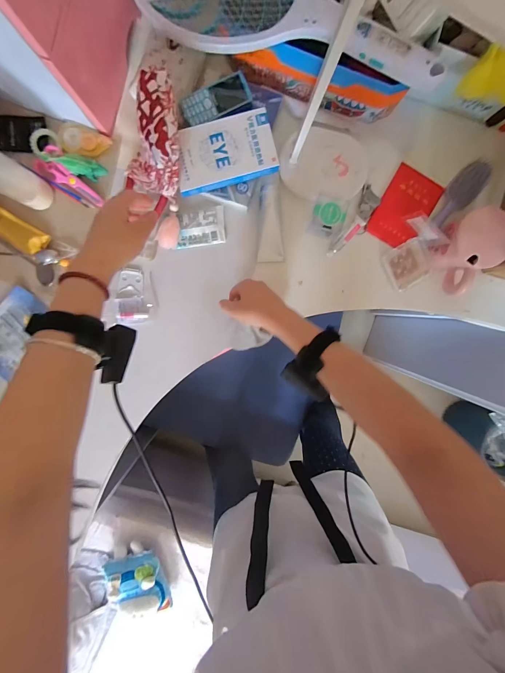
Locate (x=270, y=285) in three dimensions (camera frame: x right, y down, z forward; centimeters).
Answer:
(3.4, -9.9, 53.8)

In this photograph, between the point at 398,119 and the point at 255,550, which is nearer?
the point at 255,550

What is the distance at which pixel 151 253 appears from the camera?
1.722ft

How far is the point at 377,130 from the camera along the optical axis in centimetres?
50.5

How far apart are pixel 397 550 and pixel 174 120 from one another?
752mm

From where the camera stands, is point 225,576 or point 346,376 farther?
point 225,576

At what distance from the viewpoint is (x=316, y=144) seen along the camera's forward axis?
0.480 m

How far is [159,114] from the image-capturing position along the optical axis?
40.4 centimetres

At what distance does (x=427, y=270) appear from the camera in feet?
1.749

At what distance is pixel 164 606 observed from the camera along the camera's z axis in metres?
0.791

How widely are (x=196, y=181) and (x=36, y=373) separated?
37.5 cm

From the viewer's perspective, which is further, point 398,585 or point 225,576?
point 225,576

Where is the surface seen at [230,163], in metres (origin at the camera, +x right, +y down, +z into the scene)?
(-0.036, -0.285, 0.457)

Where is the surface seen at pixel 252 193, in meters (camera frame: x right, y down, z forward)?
(0.000, -0.254, 0.495)

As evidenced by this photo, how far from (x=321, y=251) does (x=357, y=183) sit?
133 millimetres

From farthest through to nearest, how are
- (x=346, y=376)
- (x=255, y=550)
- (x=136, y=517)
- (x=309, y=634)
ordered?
(x=136, y=517)
(x=255, y=550)
(x=346, y=376)
(x=309, y=634)

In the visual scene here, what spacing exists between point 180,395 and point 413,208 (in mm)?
1007

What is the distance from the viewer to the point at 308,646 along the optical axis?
21.6 centimetres

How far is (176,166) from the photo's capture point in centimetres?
43.9

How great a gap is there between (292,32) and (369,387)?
20.25 inches

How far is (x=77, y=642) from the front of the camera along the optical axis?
0.789 meters

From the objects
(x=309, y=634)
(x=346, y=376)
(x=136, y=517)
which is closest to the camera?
(x=309, y=634)

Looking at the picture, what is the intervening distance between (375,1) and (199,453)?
128.6cm
